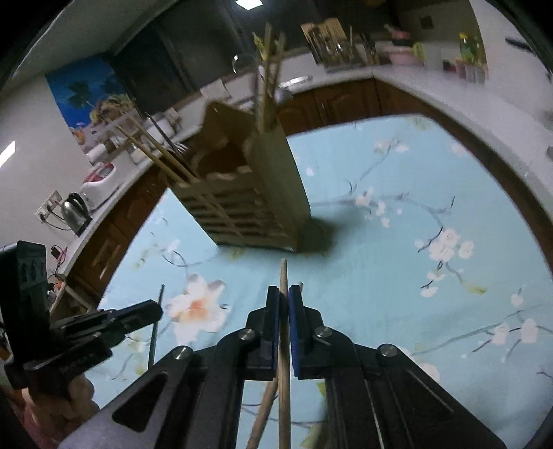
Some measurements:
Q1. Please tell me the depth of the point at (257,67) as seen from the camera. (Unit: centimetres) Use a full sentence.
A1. The estimated depth of the point at (257,67) from the camera is 127.0 centimetres.

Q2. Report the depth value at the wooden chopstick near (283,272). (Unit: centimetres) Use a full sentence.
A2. Looking through the camera, the wooden chopstick near (283,272) is about 13.7 centimetres away.

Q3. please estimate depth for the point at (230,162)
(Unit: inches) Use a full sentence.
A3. The distance between the lens and the point at (230,162) is 9.1 inches.

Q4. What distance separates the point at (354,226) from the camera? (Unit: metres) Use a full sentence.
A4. From the lens, the point at (354,226) is about 0.243 metres away.

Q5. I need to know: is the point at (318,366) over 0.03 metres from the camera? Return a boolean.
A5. True

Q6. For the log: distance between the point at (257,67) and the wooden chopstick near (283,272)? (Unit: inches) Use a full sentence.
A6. Going straight from the point at (257,67) to the wooden chopstick near (283,272) covers 69.6 inches.

